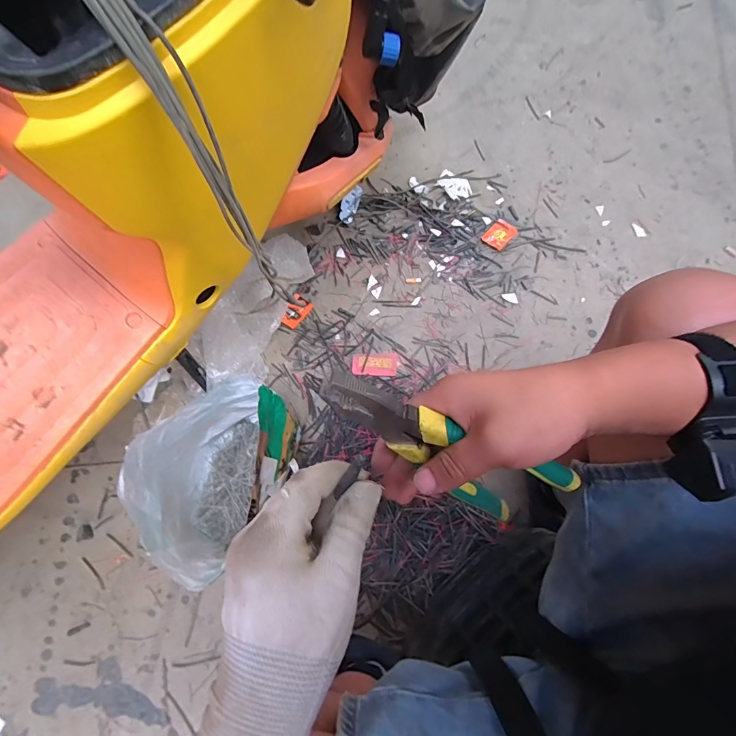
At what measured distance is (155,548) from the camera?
19.77 inches

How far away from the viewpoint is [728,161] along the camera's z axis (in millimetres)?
943

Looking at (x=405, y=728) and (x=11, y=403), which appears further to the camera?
(x=11, y=403)

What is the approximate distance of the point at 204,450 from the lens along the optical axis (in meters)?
0.710

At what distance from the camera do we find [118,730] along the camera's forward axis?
63.5 cm

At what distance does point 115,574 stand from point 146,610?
0.086 metres

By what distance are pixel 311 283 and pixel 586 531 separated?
2.196 ft

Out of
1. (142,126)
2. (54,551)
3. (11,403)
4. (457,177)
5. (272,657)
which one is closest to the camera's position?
(272,657)

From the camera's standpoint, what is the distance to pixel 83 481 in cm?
74.2

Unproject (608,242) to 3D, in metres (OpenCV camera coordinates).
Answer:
(0.547, -0.285, 0.877)

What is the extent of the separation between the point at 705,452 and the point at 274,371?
687mm

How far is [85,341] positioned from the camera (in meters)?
0.533

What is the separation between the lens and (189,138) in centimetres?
28.8

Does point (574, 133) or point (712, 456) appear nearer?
point (712, 456)

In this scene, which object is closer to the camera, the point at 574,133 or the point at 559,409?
the point at 559,409

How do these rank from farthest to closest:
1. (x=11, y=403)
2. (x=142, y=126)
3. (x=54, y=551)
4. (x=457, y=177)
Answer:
(x=457, y=177) > (x=54, y=551) > (x=11, y=403) > (x=142, y=126)

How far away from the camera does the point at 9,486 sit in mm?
510

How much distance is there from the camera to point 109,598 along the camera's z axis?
679 mm

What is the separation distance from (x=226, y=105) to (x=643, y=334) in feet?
1.356

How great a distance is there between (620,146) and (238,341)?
3.332 feet

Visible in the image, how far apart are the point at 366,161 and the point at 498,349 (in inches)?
17.45

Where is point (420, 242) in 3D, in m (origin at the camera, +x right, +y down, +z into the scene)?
(0.119, -0.282, 0.872)

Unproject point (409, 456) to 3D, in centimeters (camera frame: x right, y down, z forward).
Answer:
(2.9, 6.1, 26.7)
